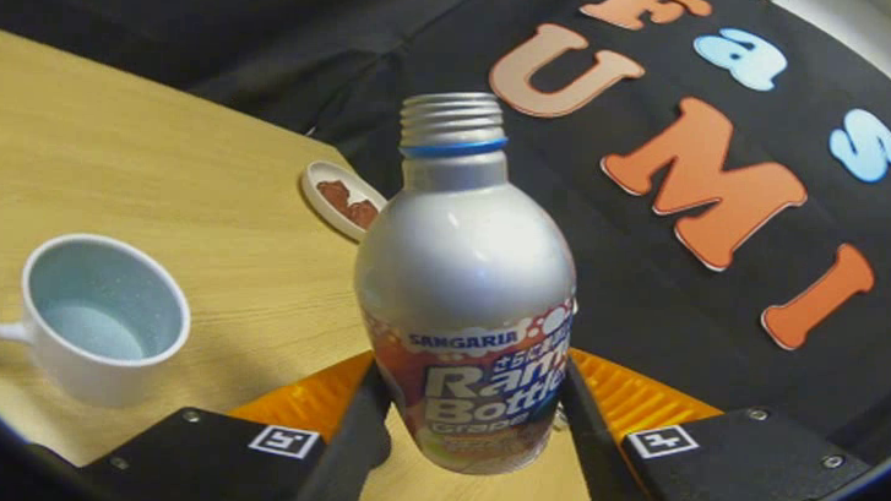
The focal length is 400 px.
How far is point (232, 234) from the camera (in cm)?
35.0
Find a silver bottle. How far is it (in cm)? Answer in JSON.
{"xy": [466, 273], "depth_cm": 9.2}
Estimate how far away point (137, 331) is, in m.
0.159
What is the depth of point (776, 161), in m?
0.621
